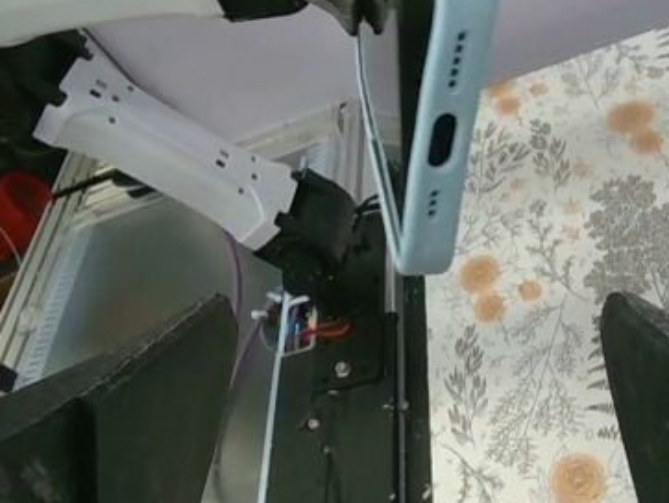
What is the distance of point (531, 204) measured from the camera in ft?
2.24

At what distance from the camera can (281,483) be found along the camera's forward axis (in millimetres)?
637

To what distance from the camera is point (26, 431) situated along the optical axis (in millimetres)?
85

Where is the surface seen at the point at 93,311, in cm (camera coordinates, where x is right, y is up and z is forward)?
(-29.3, -7.3, 93.3)

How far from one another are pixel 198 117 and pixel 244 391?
1.338ft

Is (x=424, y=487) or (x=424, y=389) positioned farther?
(x=424, y=389)

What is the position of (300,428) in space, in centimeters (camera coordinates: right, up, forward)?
(-2.9, -15.7, 66.1)

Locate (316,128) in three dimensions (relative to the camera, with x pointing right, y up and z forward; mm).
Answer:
(-21, 157, 929)

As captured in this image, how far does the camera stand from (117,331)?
88.7 centimetres

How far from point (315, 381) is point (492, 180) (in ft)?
0.87

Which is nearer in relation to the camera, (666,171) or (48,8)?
(48,8)

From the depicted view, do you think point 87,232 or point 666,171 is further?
point 87,232

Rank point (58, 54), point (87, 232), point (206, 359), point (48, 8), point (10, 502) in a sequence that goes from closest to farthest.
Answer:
point (10, 502)
point (206, 359)
point (48, 8)
point (58, 54)
point (87, 232)

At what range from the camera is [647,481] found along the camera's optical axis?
116mm

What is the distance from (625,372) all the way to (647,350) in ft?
0.05

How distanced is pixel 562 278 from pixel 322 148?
0.38 m

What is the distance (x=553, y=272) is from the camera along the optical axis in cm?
62.4

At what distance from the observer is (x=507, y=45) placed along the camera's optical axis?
0.84 metres

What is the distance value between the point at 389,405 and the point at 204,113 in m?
0.51

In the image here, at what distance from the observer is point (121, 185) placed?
1.02 metres

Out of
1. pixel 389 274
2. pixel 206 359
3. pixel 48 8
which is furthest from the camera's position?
pixel 389 274

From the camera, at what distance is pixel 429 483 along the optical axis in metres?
0.57

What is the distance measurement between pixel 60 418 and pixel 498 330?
0.56m
